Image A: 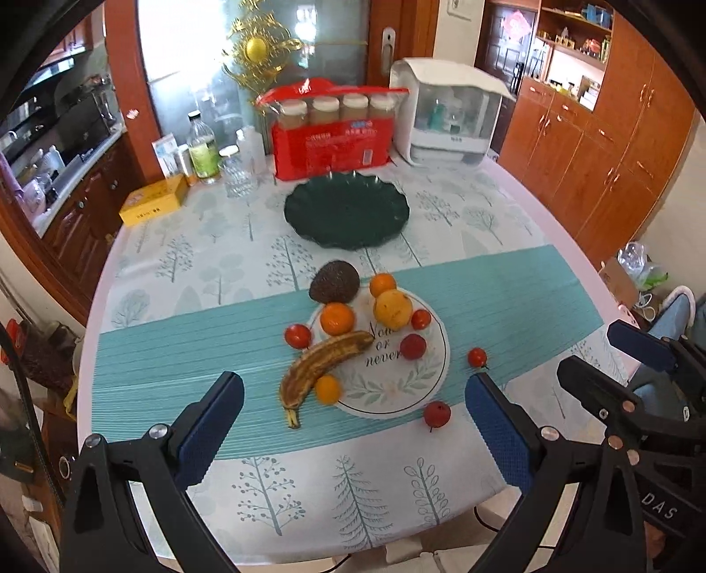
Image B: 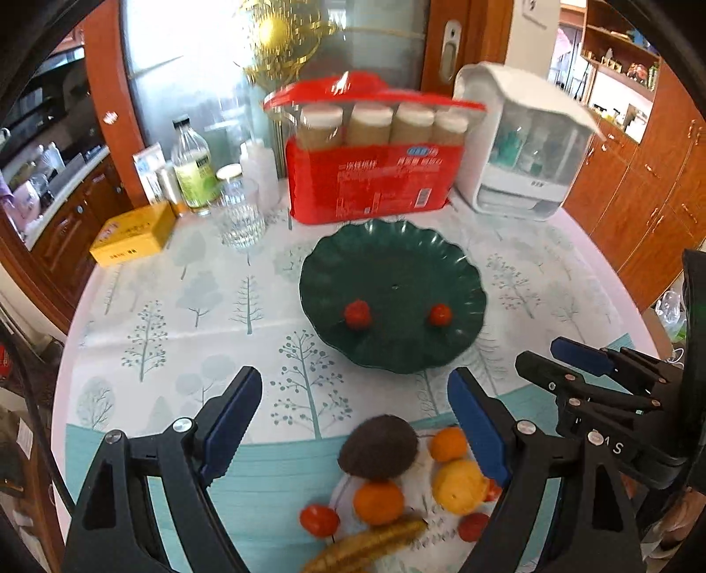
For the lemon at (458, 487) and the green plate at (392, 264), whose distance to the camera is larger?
the green plate
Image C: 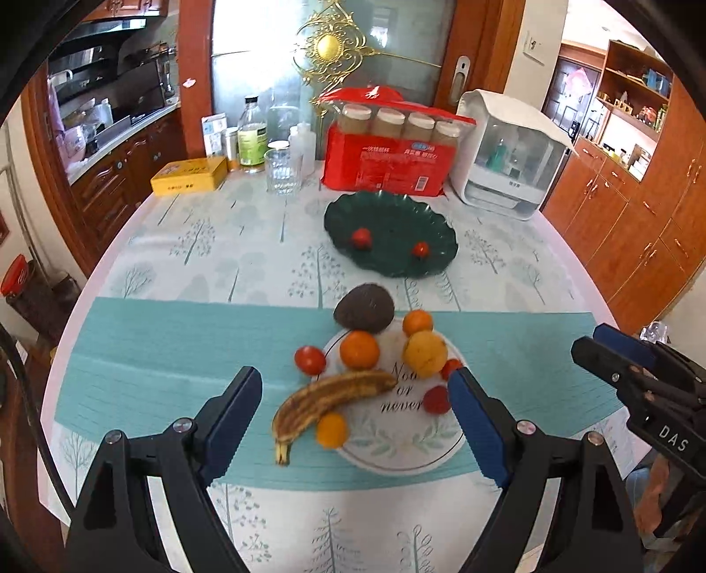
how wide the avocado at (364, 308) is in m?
approximately 0.061 meters
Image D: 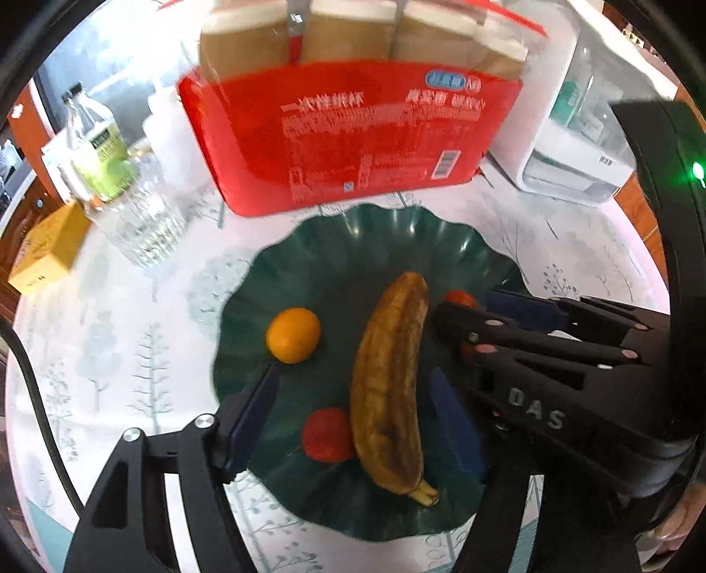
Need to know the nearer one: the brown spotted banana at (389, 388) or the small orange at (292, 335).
the brown spotted banana
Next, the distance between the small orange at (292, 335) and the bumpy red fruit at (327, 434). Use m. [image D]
approximately 0.061 meters
